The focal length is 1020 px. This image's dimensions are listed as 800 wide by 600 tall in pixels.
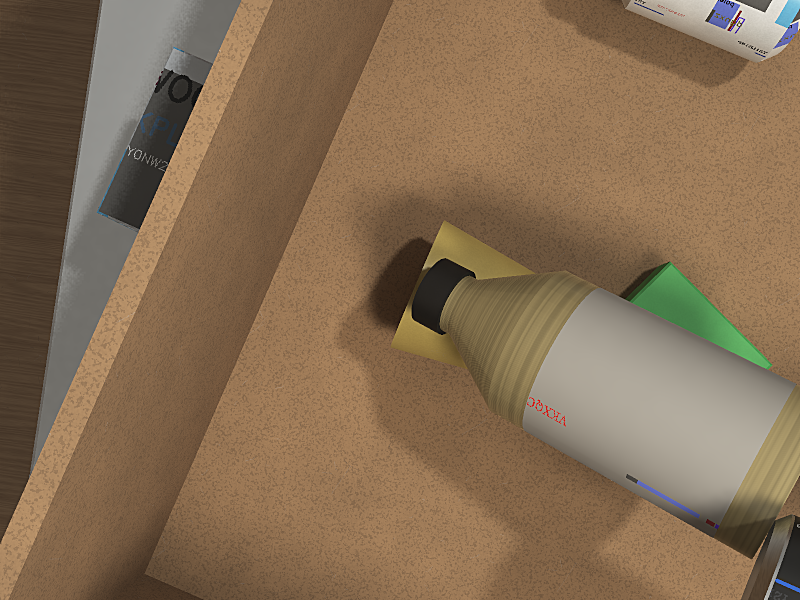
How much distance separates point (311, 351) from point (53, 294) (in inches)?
38.84

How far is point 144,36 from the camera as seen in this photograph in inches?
20.60

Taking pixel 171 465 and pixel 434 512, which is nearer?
pixel 171 465

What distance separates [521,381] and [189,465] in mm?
196

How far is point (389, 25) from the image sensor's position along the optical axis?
520 mm

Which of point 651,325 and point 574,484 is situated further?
point 574,484

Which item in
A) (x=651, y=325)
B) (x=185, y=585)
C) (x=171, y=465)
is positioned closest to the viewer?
(x=651, y=325)

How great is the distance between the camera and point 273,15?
1.008 feet

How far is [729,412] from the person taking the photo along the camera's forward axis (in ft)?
1.17

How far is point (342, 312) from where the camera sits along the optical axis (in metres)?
0.51

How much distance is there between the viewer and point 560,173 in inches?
20.28

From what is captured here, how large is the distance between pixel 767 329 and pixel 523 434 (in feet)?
0.44

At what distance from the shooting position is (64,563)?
0.34 m

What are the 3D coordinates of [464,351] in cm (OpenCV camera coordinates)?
(2.6, 2.1, 41.0)

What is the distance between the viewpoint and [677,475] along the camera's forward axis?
36.2 cm

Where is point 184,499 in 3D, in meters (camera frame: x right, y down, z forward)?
(-0.107, 0.099, 0.506)

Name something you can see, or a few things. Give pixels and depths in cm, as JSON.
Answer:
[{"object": "bottle", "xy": [626, 394], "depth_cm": 36.8}]

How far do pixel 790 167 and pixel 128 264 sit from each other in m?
0.36
